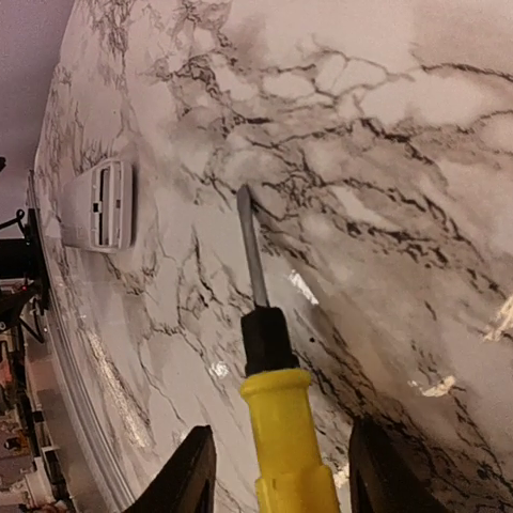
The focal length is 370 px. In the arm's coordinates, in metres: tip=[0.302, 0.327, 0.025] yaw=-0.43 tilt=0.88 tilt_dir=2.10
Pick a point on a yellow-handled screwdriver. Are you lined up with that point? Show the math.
Yellow-handled screwdriver: pixel (294, 483)
Where the gripper would land if it went straight down: (322, 418)
Gap right in the image ≈ 0.017 m, ignoring height (the point only appears left of the landing spot because of the viewpoint)
Gap up in the image ≈ 0.000 m
Image right, in the arm's axes = (cos(yaw), sin(yaw)) = (cos(-0.43), sin(-0.43)) = (0.909, -0.417)
Image up, in the arm's axes = (-sin(yaw), cos(yaw)) = (0.417, 0.909)
Move = gap right × image right + gap up × image up = 0.017 × (0.909, -0.417) + 0.000 × (0.417, 0.909) = (0.015, -0.007) m
Target = tip + move = (0.302, 0.327) + (0.015, -0.007) = (0.317, 0.320) m
Length of the move = √(0.015² + (-0.007)²) = 0.017 m
Lined up (within 0.02 m)? 0.017 < 0.02, so yes
